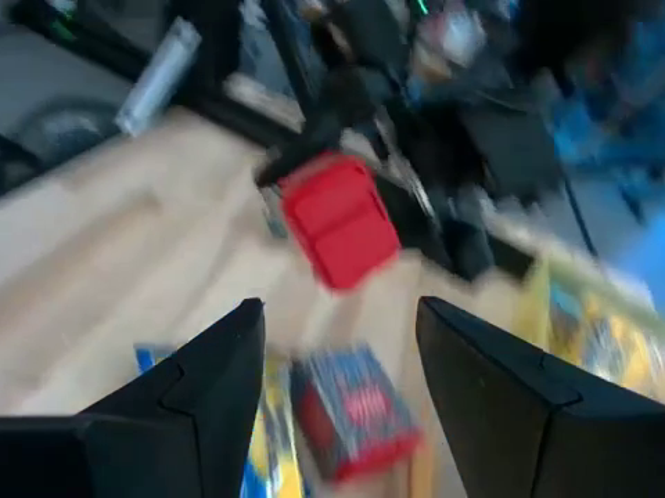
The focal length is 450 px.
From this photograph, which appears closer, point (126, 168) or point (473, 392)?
point (473, 392)

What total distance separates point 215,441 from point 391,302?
0.42m

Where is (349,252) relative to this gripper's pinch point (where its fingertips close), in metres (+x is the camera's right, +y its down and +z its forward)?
(0.004, -0.016, 0.123)

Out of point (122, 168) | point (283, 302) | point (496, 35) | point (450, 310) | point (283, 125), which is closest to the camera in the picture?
point (450, 310)

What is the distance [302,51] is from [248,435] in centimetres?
54.3

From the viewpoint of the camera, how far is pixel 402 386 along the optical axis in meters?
0.40

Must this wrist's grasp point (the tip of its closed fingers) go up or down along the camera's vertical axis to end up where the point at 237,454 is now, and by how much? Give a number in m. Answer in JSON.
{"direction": "down", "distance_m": 0.018}

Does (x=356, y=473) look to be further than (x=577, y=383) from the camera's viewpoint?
Yes

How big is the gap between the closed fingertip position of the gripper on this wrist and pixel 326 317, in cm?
31.6

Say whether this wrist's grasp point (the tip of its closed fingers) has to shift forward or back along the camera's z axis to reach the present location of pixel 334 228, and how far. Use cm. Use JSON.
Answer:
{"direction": "forward", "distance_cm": 11.7}

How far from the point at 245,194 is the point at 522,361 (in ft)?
1.54

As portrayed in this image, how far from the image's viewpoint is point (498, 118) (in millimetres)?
222

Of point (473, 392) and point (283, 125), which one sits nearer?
point (473, 392)

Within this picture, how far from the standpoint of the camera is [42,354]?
0.29 m

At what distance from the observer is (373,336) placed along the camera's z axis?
42.9 cm

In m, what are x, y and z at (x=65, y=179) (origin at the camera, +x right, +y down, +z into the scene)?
(-0.254, -0.067, 0.413)

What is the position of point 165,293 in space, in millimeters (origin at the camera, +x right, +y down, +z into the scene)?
(-138, 37, 365)

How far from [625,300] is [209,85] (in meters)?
0.60

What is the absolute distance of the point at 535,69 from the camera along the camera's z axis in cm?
26.2

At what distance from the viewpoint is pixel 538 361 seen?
2.90 inches

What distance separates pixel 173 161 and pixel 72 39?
0.891ft

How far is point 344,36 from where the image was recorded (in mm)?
228

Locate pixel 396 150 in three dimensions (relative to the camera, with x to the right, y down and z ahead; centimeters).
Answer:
(3.7, -5.8, 26.7)

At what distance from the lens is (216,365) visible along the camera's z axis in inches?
2.77

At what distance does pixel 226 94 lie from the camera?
64.7cm

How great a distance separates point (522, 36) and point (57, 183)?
1.303ft

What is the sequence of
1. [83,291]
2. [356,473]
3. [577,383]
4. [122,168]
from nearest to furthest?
[577,383] < [356,473] < [83,291] < [122,168]
